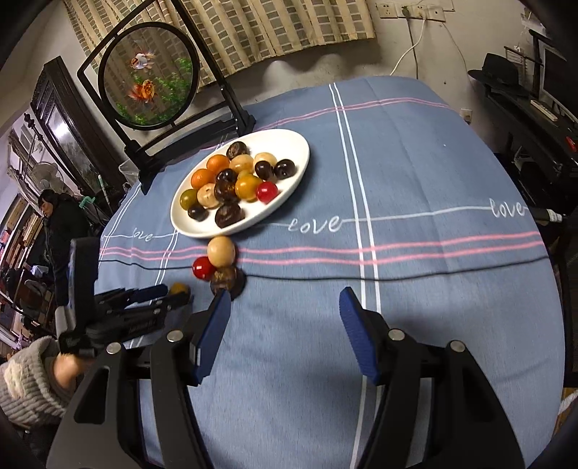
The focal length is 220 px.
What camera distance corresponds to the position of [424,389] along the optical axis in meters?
0.12

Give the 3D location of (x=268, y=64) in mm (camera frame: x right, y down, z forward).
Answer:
(-83, -825, 829)

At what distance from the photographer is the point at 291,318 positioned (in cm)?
20.7

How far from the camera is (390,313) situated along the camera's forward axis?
170 millimetres

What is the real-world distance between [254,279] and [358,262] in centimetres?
11.7

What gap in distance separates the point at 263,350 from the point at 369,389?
0.11 metres

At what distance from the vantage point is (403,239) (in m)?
0.20

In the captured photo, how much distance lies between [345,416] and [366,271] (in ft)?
0.45

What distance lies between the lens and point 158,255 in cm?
34.8

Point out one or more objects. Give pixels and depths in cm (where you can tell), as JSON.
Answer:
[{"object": "sleeve", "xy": [25, 382]}, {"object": "black stand", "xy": [150, 75], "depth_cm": 34.4}, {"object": "person", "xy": [61, 220]}, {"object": "plate", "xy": [293, 144], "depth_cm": 35.0}]

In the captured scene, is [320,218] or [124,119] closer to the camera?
[320,218]

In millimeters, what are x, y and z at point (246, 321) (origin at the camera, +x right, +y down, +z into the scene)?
(-43, 93, 223)

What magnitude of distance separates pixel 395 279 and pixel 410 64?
1.08m

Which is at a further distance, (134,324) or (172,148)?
(172,148)

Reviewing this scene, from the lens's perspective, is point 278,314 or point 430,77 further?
point 430,77

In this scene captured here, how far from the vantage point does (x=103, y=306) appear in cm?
16.5

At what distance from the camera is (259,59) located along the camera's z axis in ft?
2.56

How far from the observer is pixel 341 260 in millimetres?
221
